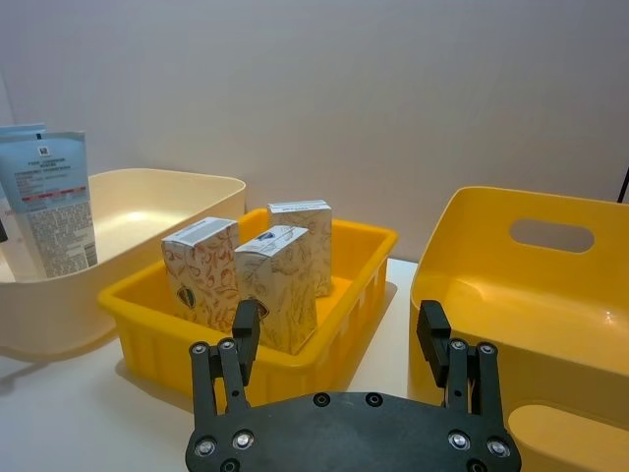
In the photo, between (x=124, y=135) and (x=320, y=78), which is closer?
(x=320, y=78)

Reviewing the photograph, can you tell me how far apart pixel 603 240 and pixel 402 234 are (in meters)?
0.219

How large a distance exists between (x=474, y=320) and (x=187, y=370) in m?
0.285

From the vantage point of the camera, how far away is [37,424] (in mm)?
271

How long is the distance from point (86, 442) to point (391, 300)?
0.299 m

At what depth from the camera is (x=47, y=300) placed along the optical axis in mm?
300

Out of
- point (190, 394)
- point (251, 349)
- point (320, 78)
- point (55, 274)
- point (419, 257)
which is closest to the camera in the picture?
point (251, 349)

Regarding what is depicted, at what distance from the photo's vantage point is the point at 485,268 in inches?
17.62

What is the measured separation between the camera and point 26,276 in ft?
1.323

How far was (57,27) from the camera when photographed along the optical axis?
0.612 metres

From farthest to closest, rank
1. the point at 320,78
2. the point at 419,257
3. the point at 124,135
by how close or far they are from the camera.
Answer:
the point at 124,135 > the point at 419,257 > the point at 320,78

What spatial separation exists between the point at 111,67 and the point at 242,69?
24.0cm

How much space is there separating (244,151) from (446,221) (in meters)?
0.321

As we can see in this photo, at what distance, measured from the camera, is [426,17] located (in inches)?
16.26

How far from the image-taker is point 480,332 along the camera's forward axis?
0.383 meters

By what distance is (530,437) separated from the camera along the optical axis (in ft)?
0.902

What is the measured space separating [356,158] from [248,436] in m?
0.427

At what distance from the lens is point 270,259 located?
0.280 m

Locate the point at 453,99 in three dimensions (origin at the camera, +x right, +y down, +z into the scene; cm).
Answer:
(15.5, -15.3, 43.2)

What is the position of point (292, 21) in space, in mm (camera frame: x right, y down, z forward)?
(-29, -262, 468)

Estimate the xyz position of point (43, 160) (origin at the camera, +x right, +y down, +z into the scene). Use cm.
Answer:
(-24.2, -6.7, 34.0)

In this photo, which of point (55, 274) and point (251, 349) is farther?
point (55, 274)

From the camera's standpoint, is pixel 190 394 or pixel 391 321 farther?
pixel 391 321
